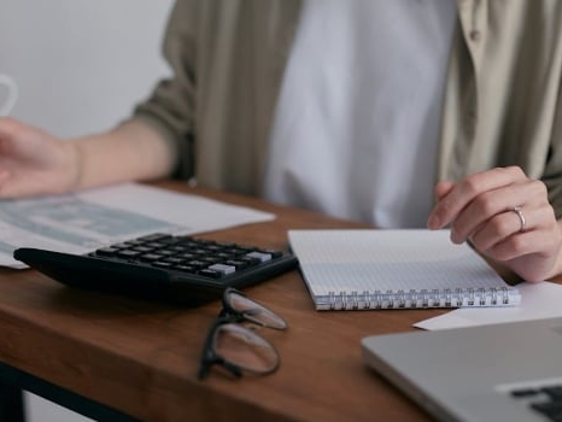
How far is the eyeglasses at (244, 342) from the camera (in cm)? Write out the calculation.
Edge pixels: (236, 289), (236, 377)
Physical size ≈ 5.9 cm
Apparent size = 377 - 289 = 88 px
Focal length ≈ 1000 px
Distance from the camera = focal length * physical size / apparent size = 1000 * 5.9 / 88 = 67.0 cm
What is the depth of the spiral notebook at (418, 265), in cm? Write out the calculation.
Edge pixels: (306, 287), (516, 288)
Physical size ≈ 17.6 cm
Apparent size = sqrt((516 - 306)^2 + (288 - 287)^2) = 210 px
Distance from the camera = focal length * physical size / apparent size = 1000 * 17.6 / 210 = 83.8 cm
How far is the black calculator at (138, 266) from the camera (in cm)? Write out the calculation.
Edge pixels: (13, 254), (296, 266)
Physical size ≈ 21.8 cm
Apparent size = sqrt((296 - 13)^2 + (266 - 254)^2) = 283 px
Distance from the camera = focal length * physical size / apparent size = 1000 * 21.8 / 283 = 77.0 cm
